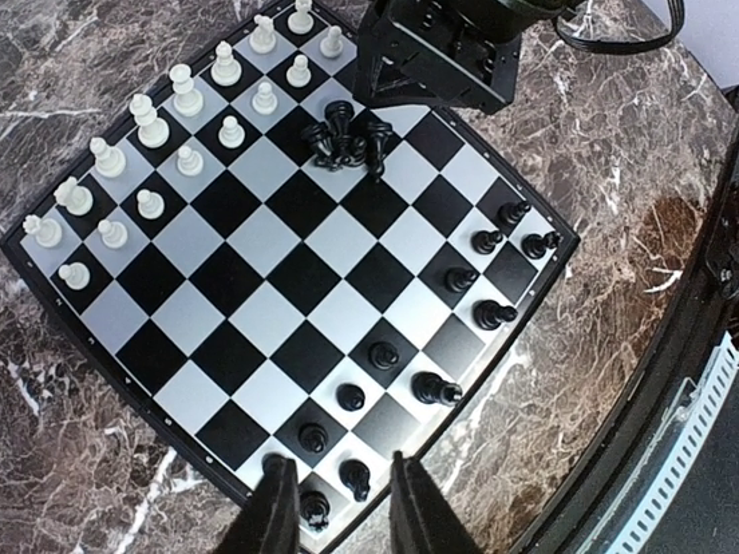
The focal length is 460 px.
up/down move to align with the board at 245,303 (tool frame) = 2.1 in down
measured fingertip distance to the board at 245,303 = 6.8 in
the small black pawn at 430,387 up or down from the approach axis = down
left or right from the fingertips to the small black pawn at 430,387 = right
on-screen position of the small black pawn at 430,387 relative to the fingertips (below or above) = above
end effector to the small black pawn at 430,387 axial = 5.0 in
